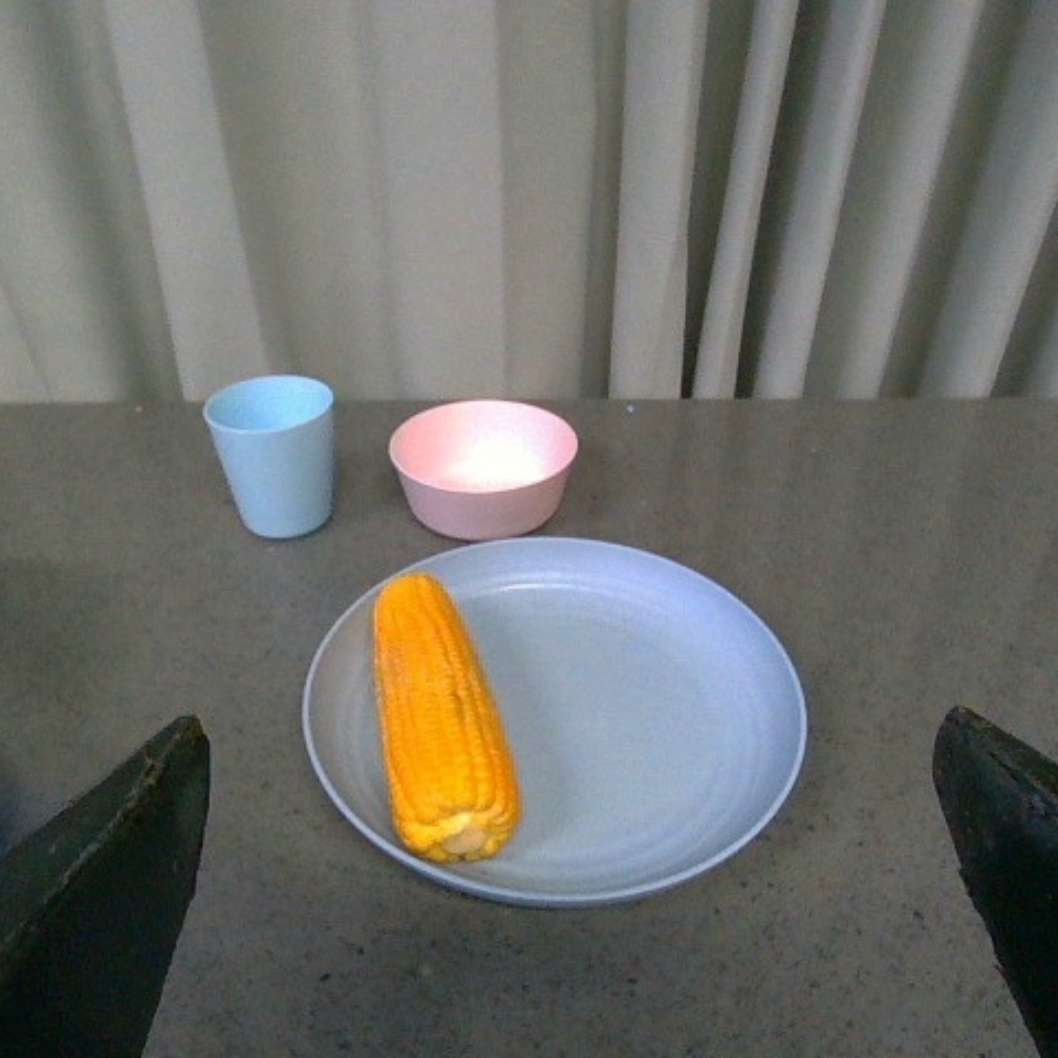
Determine whether the corn is narrower than 3 cm.
Answer: No.
